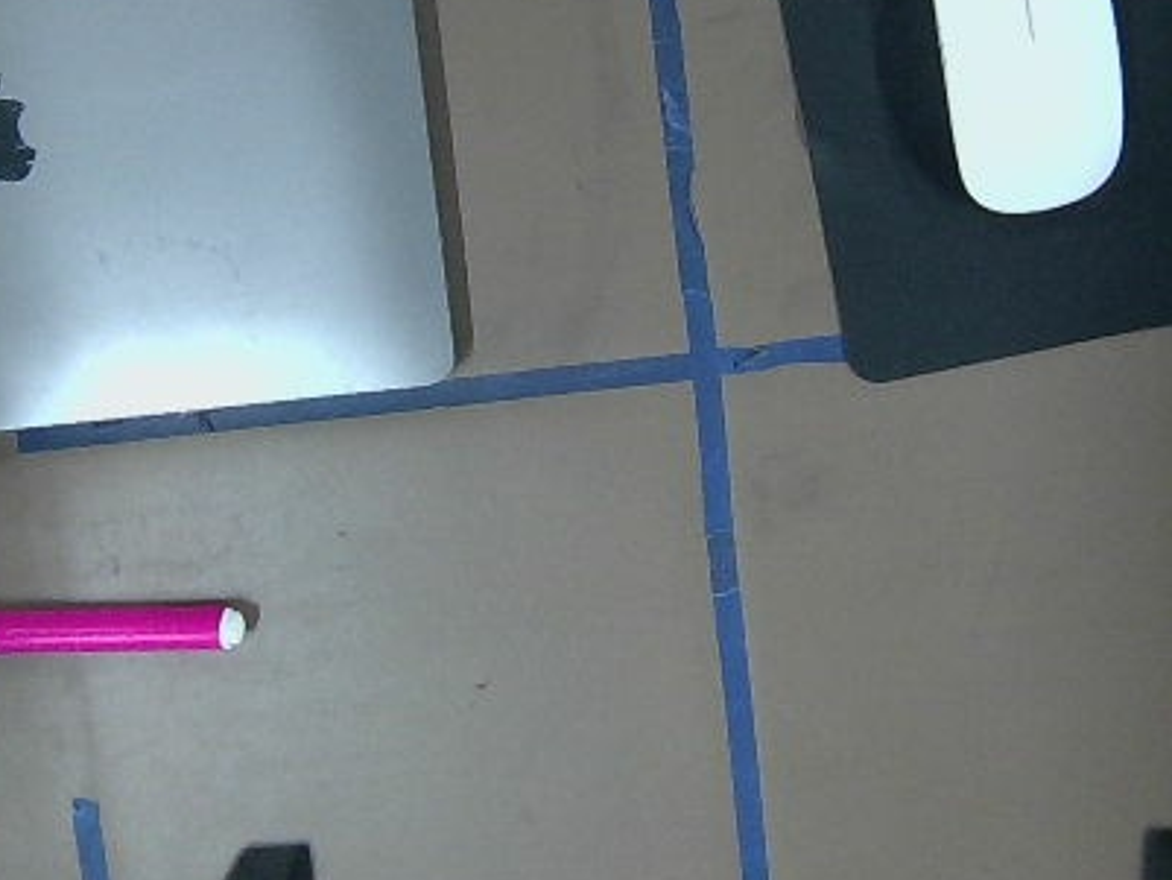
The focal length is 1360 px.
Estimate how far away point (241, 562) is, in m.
0.501
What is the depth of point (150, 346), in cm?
48.7
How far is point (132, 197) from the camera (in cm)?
48.2
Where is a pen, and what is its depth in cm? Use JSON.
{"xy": [54, 627], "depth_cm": 49.1}
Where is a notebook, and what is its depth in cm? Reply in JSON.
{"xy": [59, 144], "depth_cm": 48.0}
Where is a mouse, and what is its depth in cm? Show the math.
Position in the image: (1021, 42)
Edges: (943, 55), (1113, 30)
Size in the image = sqrt((1113 - 943)**2 + (55 - 30)**2) = 172 px
Real size ~ 5.7 cm
Depth = focal length * real size / size in the image = 1360 * 5.7 / 172 = 45.1 cm
